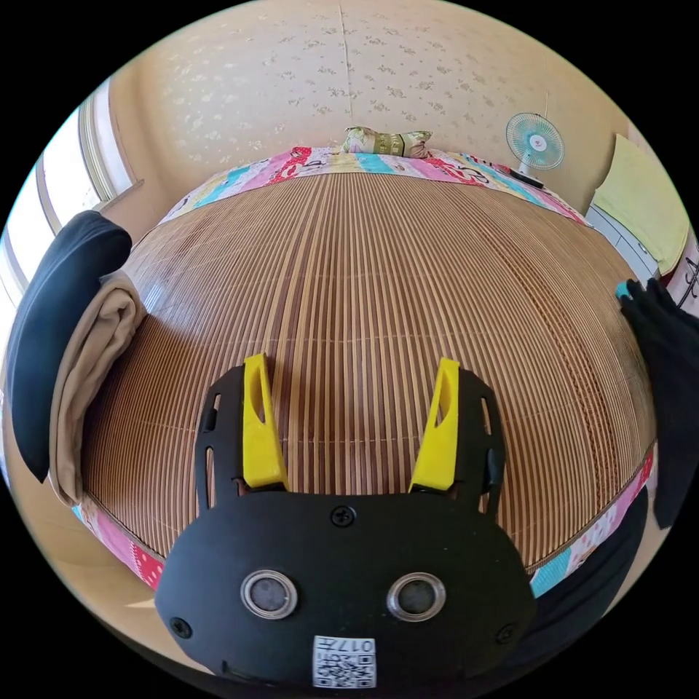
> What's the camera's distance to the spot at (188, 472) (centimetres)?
Depth: 12.9 cm.
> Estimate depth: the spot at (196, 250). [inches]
12.1 in, roughly.
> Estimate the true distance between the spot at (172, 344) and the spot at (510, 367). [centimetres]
It's about 38.3 cm.
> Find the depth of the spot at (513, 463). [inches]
Roughly 5.0 in.
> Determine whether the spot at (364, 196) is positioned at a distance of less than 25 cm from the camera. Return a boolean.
false
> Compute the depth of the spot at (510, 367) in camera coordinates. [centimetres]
Somewhere near 16.9 cm.
